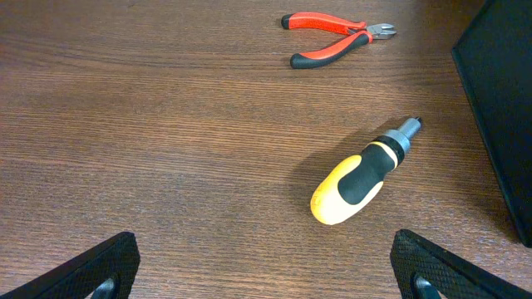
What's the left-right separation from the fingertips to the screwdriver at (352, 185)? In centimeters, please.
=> 5.2cm to the right
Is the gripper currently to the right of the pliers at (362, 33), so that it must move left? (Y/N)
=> N
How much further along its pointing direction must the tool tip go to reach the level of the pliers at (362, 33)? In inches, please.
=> Approx. 8.1in
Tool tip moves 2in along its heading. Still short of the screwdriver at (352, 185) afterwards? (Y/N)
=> Y
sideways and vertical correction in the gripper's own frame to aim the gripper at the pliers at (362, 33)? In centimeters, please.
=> 9.0cm to the right, 6.0cm up
